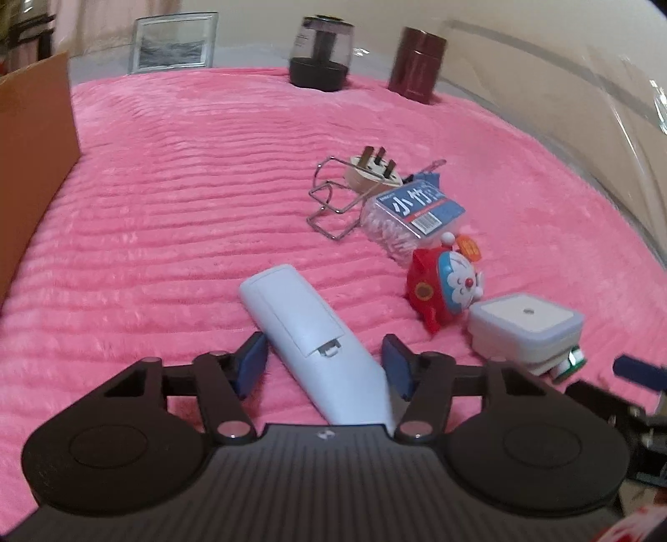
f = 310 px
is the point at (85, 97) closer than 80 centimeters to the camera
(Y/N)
Y.
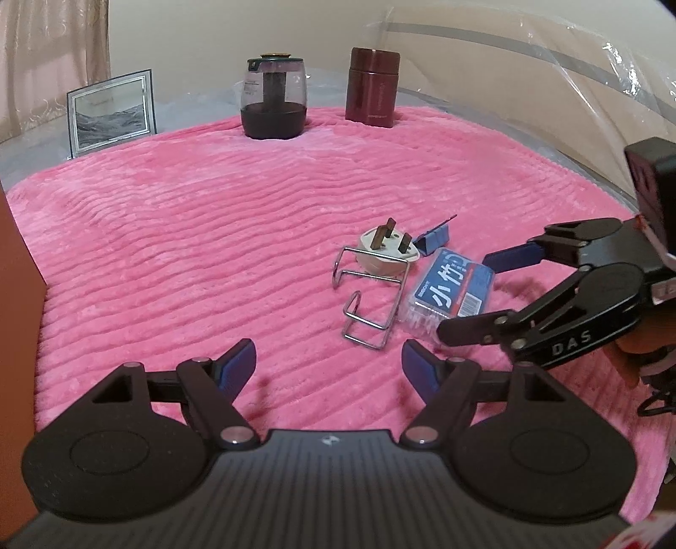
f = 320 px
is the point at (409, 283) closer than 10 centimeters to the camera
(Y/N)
N.
